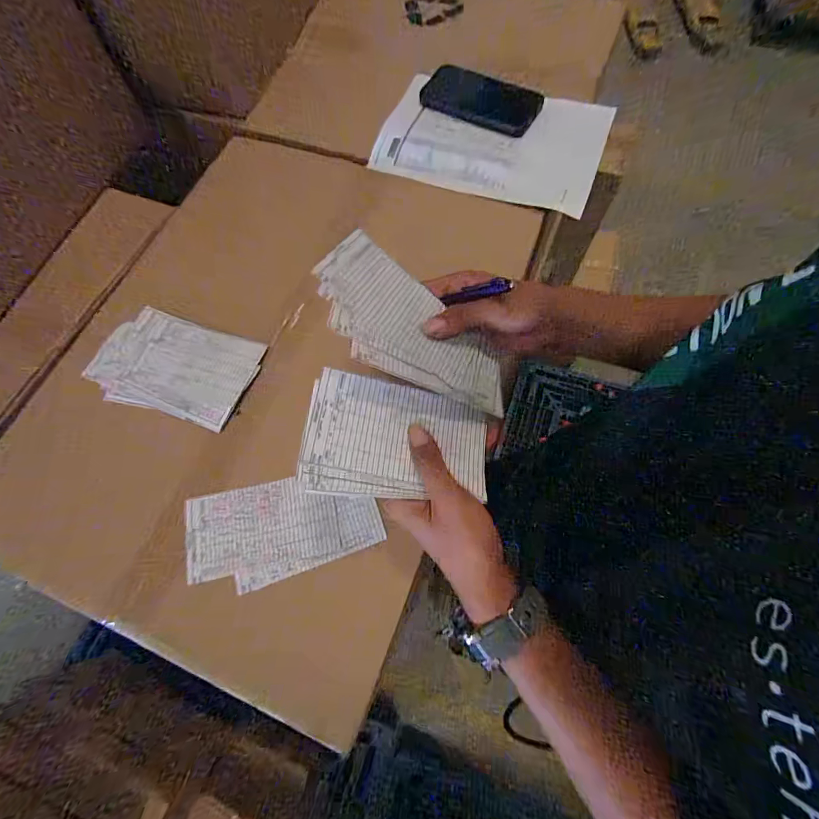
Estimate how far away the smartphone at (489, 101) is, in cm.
57.9
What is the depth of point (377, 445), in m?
0.32
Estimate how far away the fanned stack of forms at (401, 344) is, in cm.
33.5
